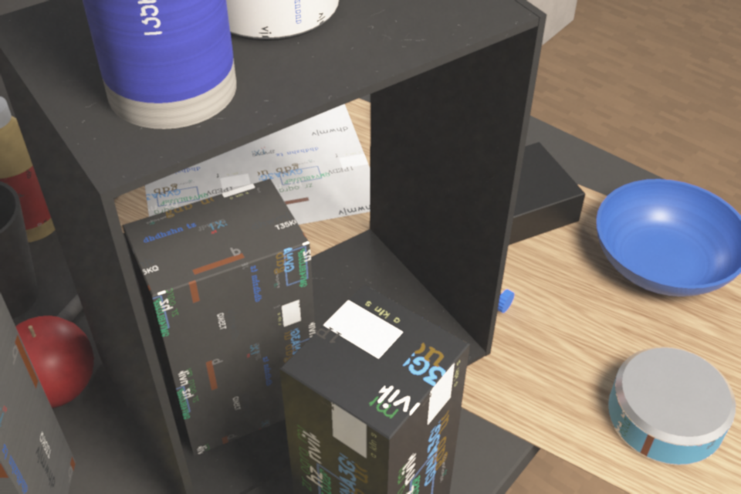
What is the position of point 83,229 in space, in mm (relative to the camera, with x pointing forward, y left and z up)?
(491, 154, 9)

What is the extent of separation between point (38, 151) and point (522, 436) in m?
0.388

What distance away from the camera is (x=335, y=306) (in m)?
0.749

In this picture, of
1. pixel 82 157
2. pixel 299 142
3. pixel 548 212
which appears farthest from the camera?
pixel 299 142

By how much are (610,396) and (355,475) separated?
267 mm

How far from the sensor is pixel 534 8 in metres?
0.503

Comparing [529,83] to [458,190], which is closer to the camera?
[529,83]

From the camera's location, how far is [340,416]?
46.3 centimetres

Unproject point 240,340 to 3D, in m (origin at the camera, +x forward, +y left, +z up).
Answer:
(0.588, 0.084, -0.060)

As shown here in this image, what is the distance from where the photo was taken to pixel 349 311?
500 mm

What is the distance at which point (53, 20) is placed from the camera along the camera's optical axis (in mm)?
494

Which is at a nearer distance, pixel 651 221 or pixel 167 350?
pixel 167 350

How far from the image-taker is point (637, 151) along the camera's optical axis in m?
2.159

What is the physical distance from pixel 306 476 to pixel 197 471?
136 mm

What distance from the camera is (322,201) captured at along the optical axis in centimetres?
84.2

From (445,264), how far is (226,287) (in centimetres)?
22.1

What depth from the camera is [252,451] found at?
0.656 metres
